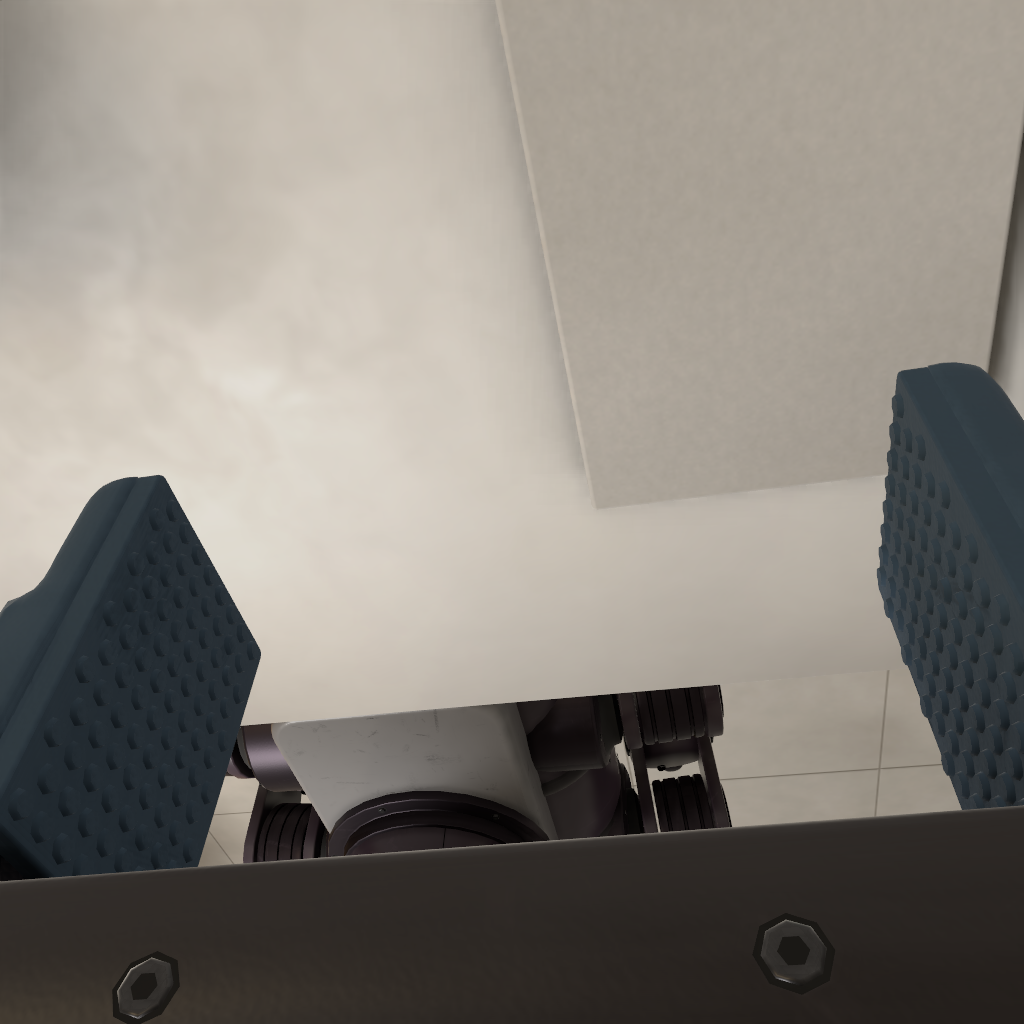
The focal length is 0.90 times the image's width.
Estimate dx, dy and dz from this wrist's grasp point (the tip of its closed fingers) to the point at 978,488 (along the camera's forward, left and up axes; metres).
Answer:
(-0.037, -0.044, 0.005)

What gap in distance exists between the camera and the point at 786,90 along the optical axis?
257 millimetres

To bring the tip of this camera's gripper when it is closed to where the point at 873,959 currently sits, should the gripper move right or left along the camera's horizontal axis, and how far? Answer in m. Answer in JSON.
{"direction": "right", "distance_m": 0.019}

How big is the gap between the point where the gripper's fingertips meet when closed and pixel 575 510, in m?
0.259

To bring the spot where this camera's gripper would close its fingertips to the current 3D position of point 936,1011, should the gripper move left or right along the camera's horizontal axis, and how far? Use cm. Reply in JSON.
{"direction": "right", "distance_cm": 2.1}

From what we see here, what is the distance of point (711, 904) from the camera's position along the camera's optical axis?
0.199 feet

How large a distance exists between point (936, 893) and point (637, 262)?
0.256m

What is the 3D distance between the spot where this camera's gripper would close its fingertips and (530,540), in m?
0.270

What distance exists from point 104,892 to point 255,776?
31.03 inches

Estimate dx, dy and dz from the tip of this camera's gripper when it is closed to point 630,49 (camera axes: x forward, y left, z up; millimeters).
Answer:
(121, -29, 128)

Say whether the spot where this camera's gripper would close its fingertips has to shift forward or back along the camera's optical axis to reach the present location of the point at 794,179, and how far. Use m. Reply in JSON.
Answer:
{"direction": "forward", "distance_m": 0.142}

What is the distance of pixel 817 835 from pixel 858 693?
1.627 m

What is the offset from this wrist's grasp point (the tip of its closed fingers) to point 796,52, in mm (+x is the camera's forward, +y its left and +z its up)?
(120, -74, 127)

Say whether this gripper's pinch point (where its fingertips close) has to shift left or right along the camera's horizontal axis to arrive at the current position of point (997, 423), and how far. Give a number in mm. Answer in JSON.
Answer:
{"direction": "right", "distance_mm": 49}

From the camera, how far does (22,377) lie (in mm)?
359

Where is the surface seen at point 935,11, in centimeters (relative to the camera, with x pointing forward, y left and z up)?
(24.3, -11.1, 13.1)

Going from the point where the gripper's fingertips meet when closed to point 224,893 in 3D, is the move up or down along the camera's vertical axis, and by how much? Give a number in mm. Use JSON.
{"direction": "down", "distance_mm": 25}

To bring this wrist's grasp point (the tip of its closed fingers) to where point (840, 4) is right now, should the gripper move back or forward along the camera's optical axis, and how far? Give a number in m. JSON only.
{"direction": "forward", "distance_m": 0.112}

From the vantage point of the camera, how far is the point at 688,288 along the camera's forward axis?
0.976ft

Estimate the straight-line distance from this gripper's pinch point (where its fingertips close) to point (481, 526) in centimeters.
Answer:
26.7
